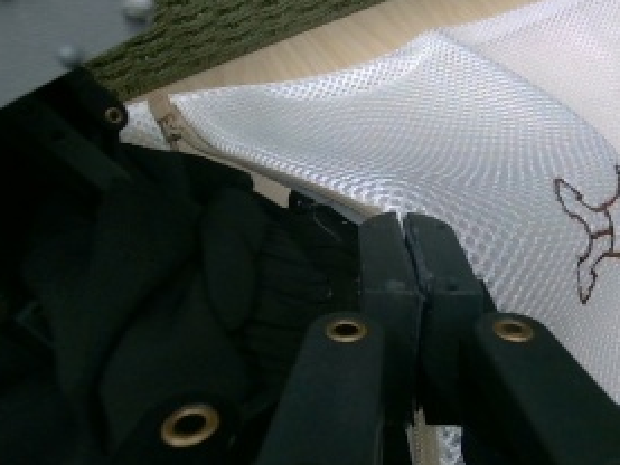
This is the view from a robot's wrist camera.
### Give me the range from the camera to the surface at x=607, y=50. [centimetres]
32.4 centimetres

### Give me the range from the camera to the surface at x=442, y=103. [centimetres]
28.8 centimetres

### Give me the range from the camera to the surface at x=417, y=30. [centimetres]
34.4 centimetres

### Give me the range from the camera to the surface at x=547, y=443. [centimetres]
4.9 centimetres

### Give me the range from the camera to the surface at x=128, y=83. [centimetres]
31.0 centimetres

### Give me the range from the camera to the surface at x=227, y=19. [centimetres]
30.5 centimetres

